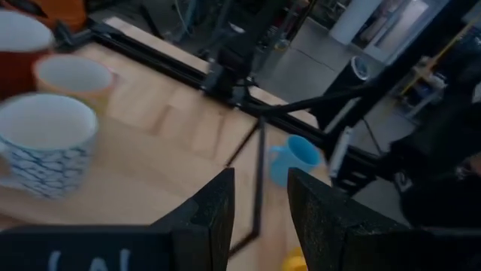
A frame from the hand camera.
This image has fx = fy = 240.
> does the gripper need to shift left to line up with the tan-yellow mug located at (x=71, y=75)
Yes
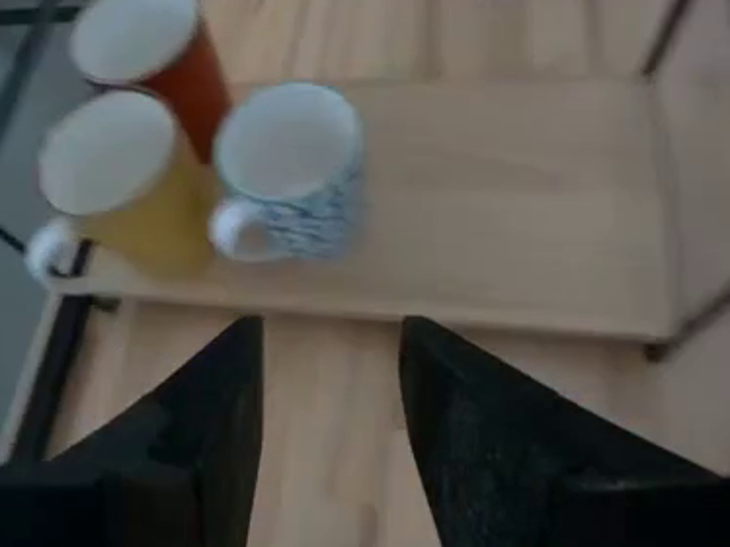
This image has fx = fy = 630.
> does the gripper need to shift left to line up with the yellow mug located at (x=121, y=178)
Yes
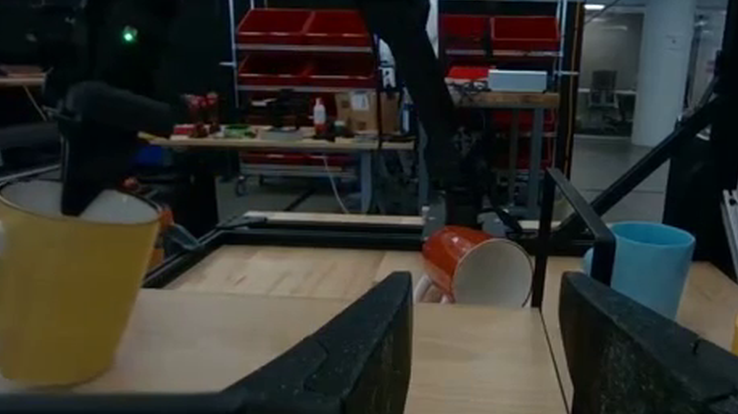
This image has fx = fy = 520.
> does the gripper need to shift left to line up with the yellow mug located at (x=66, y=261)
Yes
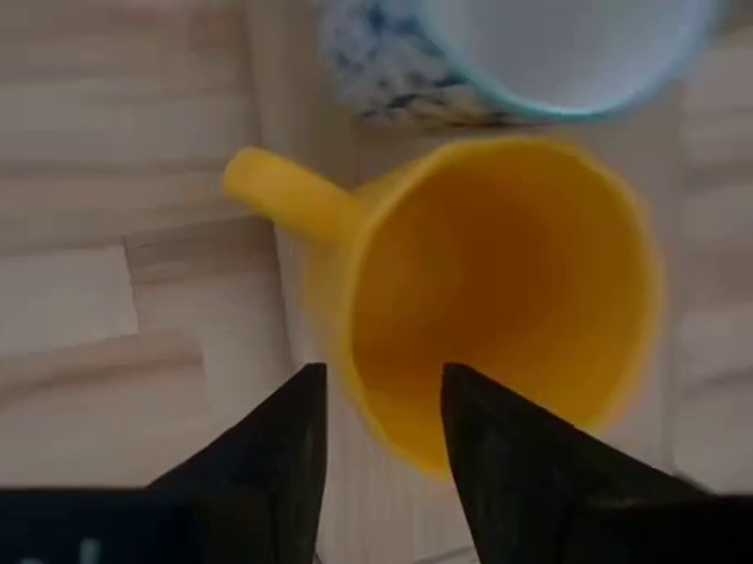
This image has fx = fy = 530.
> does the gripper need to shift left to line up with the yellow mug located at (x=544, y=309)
No
